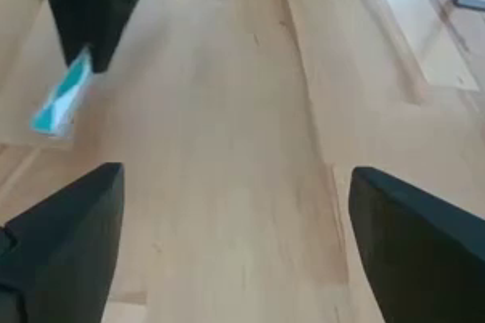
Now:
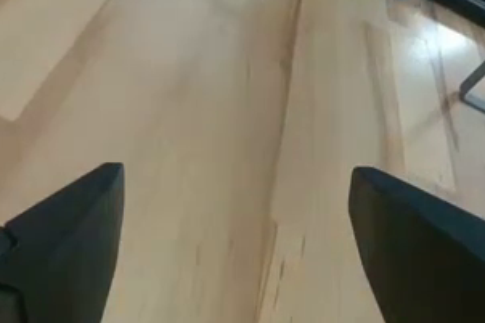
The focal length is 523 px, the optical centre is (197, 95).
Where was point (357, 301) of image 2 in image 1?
hidden
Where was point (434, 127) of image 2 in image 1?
[439, 37]
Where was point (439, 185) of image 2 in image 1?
[461, 88]
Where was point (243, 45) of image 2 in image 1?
[243, 18]
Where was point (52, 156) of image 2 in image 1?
hidden
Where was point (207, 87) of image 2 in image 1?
[226, 66]
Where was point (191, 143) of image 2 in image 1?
[231, 120]
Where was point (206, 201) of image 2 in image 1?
[262, 167]
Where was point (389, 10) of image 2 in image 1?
out of view
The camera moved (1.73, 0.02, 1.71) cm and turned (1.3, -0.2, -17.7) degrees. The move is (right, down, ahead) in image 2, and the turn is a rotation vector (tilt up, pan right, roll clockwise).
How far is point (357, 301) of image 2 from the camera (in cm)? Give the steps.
Match in image 1: hidden, so can't triangulate
Estimated depth ≈ 26.2 cm
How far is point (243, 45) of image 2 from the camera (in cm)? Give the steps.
Match in image 1: (243, 18)
Lens distortion: small
With the camera's turn undone = (243, 18) rotated by (-1.3, 0.2, 17.7) degrees = (264, 48)
Parallax in x = 264 - 243 = 21 px
Pixels from centre = 264 - 197 = 67 px
Depth = (focal length × move right - pixels from centre × move ahead) / parallax = (523 × 1.73 - 67 × 1.71) / 21 = (904.79 - 114.57) / 21 = 790.22 / 21 = 37.6 cm
